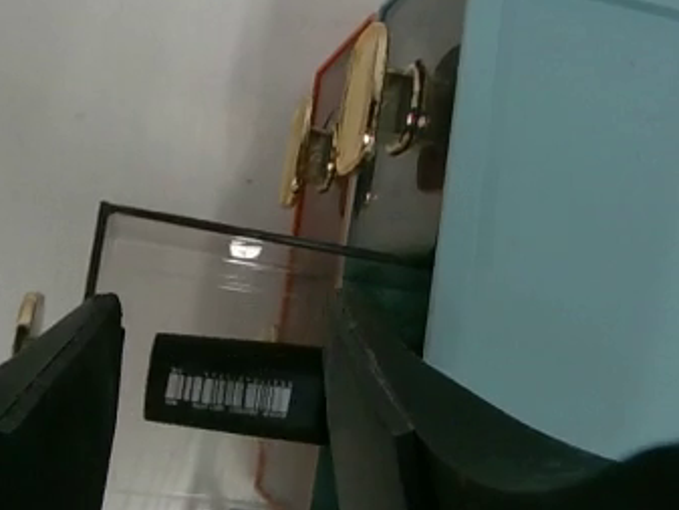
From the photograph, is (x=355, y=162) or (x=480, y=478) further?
(x=355, y=162)

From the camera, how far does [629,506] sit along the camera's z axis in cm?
4.1

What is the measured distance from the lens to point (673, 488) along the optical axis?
37 millimetres

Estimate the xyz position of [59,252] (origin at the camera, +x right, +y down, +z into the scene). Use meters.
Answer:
(-0.104, -0.001, 0.287)

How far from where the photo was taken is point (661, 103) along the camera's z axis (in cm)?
19.1

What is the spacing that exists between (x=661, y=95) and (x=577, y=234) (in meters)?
0.040

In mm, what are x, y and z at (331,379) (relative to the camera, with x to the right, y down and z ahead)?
(-2, 22, 141)

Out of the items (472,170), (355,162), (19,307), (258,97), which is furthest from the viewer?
(258,97)

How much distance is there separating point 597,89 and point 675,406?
7.3cm

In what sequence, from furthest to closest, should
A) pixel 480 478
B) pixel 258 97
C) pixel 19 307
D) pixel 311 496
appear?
1. pixel 258 97
2. pixel 19 307
3. pixel 311 496
4. pixel 480 478

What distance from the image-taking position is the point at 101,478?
0.425ft

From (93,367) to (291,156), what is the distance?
163 mm

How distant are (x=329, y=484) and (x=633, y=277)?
3.72 inches

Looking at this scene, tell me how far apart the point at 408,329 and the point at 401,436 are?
0.099m

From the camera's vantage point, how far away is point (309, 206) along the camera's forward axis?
0.928 ft

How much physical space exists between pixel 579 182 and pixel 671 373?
48 millimetres

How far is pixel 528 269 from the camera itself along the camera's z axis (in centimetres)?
17.9

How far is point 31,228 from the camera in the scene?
28.4 centimetres

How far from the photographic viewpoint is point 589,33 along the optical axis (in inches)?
7.35

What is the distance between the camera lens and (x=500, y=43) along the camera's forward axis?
18.0 cm

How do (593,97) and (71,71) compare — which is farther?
(71,71)

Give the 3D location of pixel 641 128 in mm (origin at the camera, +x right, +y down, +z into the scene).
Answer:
(69, -29, 189)

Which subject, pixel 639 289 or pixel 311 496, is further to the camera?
pixel 311 496
